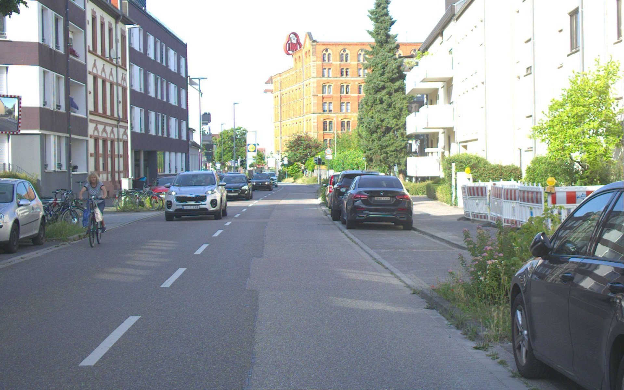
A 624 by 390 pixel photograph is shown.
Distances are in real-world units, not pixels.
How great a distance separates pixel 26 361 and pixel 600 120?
21150 mm

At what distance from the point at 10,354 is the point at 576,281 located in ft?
16.7

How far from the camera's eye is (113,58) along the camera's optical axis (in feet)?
214

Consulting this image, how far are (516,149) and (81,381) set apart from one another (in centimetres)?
4149

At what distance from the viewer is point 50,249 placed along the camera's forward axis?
23166mm

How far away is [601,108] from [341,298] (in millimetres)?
15298

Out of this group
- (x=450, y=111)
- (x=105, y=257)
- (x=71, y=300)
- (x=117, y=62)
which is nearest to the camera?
(x=71, y=300)

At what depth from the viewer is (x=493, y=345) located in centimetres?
960

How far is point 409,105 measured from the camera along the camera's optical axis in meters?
77.0

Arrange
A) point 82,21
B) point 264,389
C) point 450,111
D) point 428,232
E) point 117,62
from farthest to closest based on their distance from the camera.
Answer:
1. point 117,62
2. point 450,111
3. point 82,21
4. point 428,232
5. point 264,389

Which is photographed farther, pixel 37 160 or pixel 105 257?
pixel 37 160

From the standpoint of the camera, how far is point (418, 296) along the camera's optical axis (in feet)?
45.3

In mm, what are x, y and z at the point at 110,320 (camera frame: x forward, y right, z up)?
(11482, -2060, -1322)

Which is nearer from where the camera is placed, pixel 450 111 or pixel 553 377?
pixel 553 377

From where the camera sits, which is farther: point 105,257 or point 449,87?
point 449,87

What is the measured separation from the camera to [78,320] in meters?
11.5

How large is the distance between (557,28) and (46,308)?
29701mm

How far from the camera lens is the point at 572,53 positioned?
38.3 meters

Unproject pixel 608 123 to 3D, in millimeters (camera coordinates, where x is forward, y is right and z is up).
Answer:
(27233, 7312, 1639)

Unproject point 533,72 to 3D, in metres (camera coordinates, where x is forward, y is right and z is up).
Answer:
(41.88, 8.40, 4.41)

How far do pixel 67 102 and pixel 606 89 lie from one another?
31589 mm

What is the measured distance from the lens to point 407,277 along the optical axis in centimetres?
1619

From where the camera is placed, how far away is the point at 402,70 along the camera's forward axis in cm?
7729
